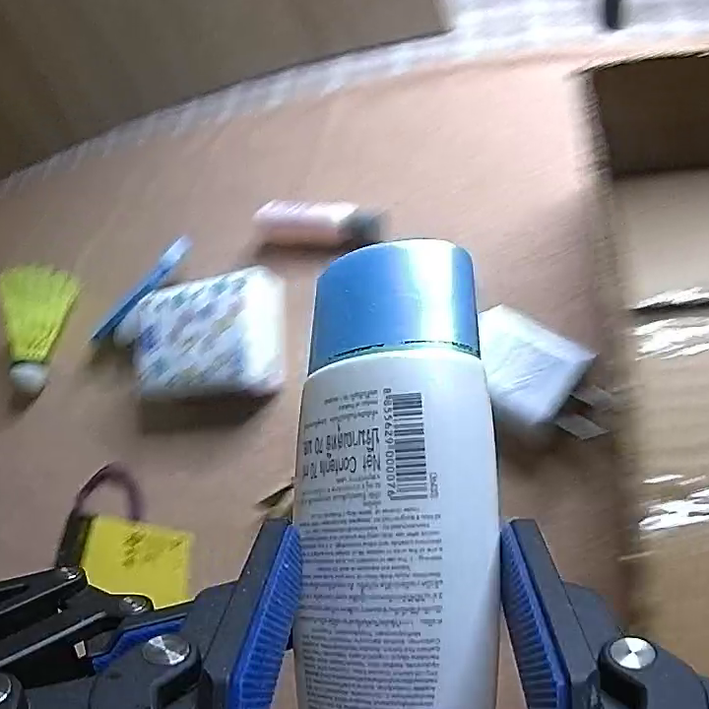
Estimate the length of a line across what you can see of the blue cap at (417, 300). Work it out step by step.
Actual size ≈ 3.6 cm
Edges: (314, 311), (475, 294)
Apparent size = √((475 - 314)² + (311 - 294)²) = 162 px
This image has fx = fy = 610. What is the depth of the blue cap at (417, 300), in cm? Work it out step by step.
Distance = focal length · actual size / apparent size = 610 · 3.6 / 162 = 13.6 cm
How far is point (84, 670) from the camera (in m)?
0.123
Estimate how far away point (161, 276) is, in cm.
32.2
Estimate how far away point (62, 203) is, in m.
0.471
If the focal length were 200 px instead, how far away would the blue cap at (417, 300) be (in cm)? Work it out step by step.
Distance = focal length · actual size / apparent size = 200 · 3.6 / 162 = 4.4 cm
